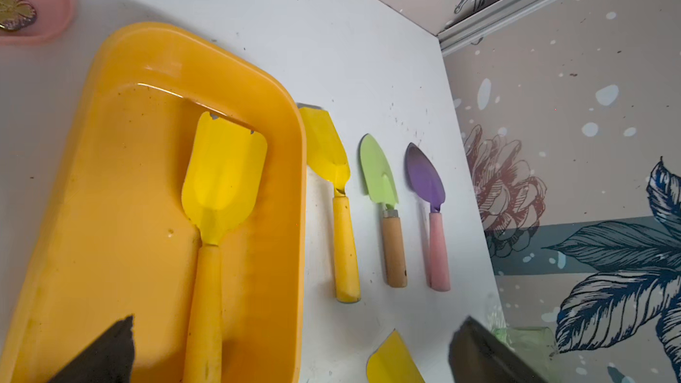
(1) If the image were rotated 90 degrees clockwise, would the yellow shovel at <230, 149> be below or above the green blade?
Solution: Above.
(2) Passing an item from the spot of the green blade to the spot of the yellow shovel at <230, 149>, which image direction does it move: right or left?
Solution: Left.
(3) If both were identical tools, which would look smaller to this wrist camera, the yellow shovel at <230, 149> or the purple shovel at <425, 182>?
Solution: The purple shovel.
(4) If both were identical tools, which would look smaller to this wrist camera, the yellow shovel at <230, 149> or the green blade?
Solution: The green blade.
